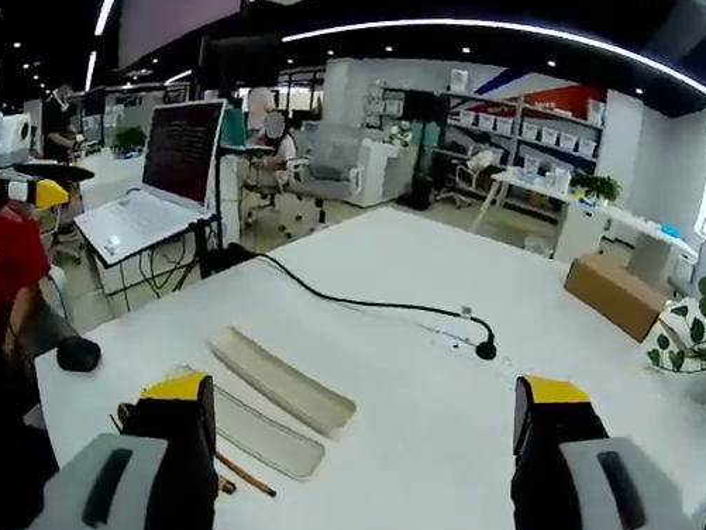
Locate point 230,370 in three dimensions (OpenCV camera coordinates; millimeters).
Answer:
(-175, 152, 385)

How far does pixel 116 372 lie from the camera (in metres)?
0.32

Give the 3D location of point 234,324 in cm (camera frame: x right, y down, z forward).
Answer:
(-20.1, 10.3, 47.3)

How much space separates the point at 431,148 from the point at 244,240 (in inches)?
131.39

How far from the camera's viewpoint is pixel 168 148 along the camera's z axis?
0.60 meters

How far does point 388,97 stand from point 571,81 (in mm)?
3350

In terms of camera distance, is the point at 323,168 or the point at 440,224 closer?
the point at 440,224

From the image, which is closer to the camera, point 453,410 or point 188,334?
point 453,410

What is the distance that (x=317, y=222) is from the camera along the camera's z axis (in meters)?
2.87

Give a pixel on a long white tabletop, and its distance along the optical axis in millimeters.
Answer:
(455,398), 378 millimeters

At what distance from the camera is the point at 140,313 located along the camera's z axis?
1.468ft

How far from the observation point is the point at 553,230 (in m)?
3.59

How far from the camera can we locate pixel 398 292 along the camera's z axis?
61.6 cm

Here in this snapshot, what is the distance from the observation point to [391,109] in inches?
191.40

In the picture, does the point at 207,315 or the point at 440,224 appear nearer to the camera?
the point at 207,315

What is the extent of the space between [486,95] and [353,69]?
2578 mm

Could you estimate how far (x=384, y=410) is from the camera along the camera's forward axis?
13.98 inches

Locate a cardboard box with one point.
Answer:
[617,295]

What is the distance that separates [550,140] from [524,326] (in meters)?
4.76
